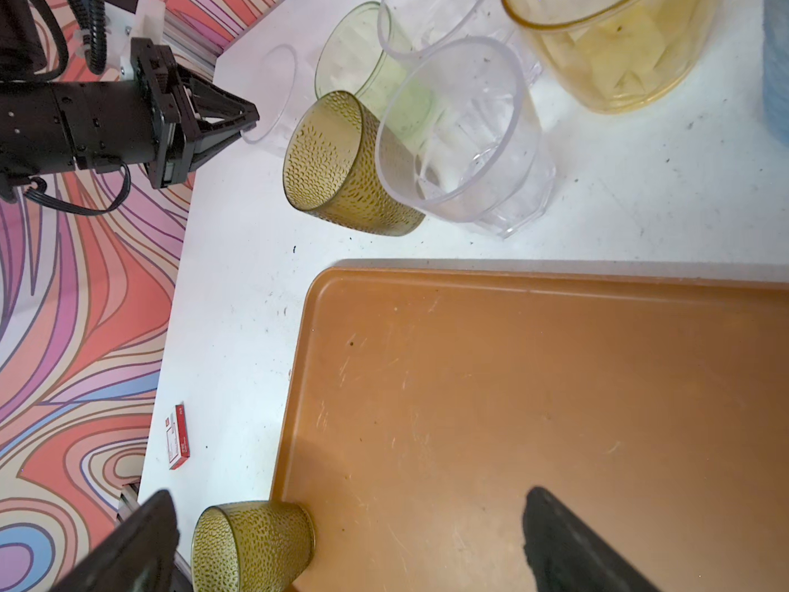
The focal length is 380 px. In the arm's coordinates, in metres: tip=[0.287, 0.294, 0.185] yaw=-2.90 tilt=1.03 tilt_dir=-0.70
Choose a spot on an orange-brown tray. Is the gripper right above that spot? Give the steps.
Orange-brown tray: pixel (583, 396)
Spot straight below the gripper: (546, 459)
Error right in the image ~ 0.024 m
Error up in the image ~ 0.031 m
Image right, in the arm's axes = (cos(yaw), sin(yaw)) = (cos(-2.90), sin(-2.90)) = (-0.971, -0.239)
Image up, in the arm's axes = (-sin(yaw), cos(yaw)) = (0.239, -0.971)
Move = error right * image right + error up * image up = 0.024 * (-0.971, -0.239) + 0.031 * (0.239, -0.971) = (-0.016, -0.036) m
Target = tip + move = (0.287, 0.294) + (-0.016, -0.036) = (0.271, 0.258) m
Distance to move = sqrt((-0.016)**2 + (-0.036)**2) = 0.039 m
Lined up (within 0.02 m)? 0.039 >= 0.02, so no
